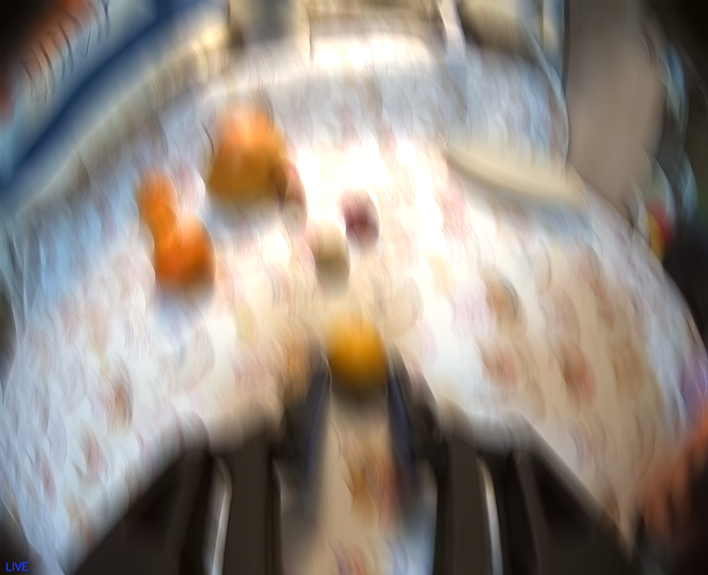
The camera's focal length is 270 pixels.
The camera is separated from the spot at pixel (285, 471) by 0.064 meters.
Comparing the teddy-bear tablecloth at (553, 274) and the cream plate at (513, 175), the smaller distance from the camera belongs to the teddy-bear tablecloth.
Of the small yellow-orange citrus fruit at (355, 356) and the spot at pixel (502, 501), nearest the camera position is the spot at pixel (502, 501).
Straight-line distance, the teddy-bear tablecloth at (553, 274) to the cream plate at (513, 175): 0.182 meters.
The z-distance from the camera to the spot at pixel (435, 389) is 0.127 meters.
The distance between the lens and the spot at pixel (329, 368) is 0.119 meters.
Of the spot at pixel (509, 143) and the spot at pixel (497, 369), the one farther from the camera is the spot at pixel (509, 143).
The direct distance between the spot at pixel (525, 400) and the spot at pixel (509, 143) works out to 0.380 meters.
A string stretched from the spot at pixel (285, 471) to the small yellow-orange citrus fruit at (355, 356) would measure 0.057 meters.
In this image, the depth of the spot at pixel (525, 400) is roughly 0.118 meters.
